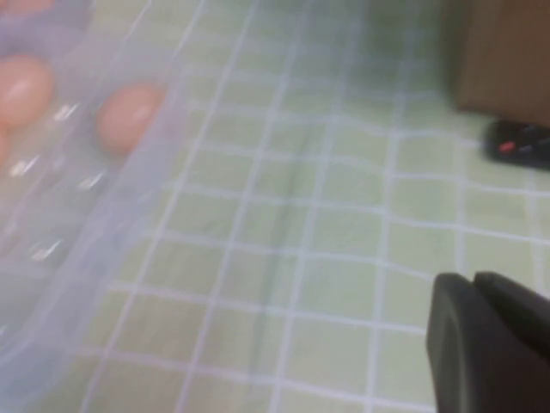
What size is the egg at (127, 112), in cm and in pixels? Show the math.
True size ≈ 5.4 cm
Endpoints: (105, 148), (145, 83)
Size in the image = √((145 - 105)² + (148 - 83)²) = 76 px
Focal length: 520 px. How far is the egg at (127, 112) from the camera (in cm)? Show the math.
Depth = focal length × true size / size in the image = 520 × 5.4 / 76 = 36.9 cm
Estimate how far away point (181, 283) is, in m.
0.315
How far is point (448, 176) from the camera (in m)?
0.361
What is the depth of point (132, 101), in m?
0.343
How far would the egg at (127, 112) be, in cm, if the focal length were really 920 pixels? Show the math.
Depth = focal length × true size / size in the image = 920 × 5.4 / 76 = 65.4 cm
